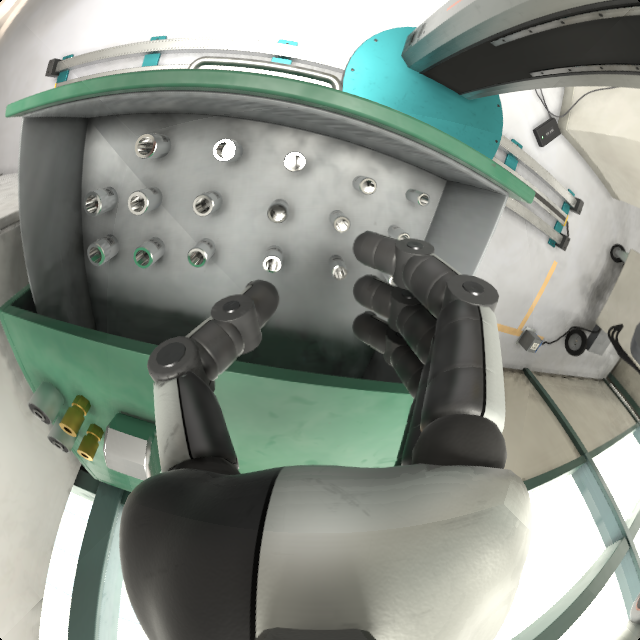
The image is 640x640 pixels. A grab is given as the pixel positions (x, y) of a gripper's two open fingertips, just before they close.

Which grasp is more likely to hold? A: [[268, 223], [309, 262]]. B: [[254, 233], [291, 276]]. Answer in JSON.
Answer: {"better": "B", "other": "slips"}

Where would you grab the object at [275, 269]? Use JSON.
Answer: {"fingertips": [[256, 251], [291, 258]]}

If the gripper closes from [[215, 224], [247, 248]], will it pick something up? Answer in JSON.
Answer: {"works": false, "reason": "misses"}

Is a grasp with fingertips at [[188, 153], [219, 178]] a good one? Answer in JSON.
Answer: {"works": false, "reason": "misses"}

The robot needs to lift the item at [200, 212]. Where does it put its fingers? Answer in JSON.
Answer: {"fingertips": [[202, 183], [219, 218]]}

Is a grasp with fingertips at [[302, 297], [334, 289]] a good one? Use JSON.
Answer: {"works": false, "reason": "misses"}

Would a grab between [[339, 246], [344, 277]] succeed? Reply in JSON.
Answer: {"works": true}

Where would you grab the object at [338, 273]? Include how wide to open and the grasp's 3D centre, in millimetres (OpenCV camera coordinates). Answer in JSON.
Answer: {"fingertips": [[320, 269], [352, 257]], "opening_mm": 39, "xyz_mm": [19, -66, 313]}

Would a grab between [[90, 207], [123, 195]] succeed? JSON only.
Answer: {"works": false, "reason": "blocked"}

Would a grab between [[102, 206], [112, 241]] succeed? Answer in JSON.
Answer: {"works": false, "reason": "finger_hits_object"}

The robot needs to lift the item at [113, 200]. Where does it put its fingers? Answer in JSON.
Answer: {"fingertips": [[100, 182], [108, 218]]}

